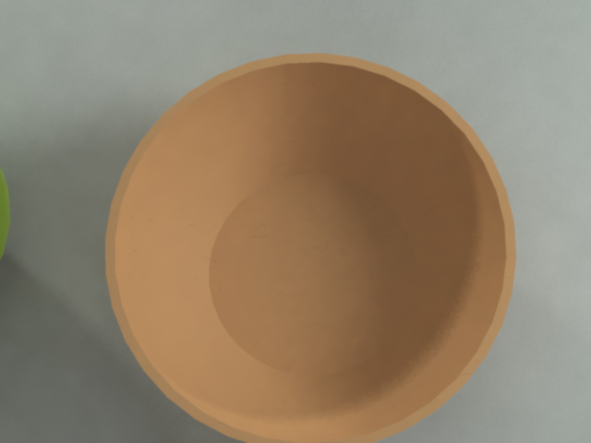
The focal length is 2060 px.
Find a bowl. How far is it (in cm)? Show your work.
Position in the image: (310, 251)
Edge pixels: (105, 247), (515, 247)
Span in pixels = 515 - 105 = 410 px
Real span ≈ 12.4 cm
Depth = focal length * real span / span in pixels = 2060 * 12.4 / 410 = 62.3 cm
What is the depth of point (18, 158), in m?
0.674
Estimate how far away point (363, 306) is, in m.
0.654
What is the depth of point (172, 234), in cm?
65.1
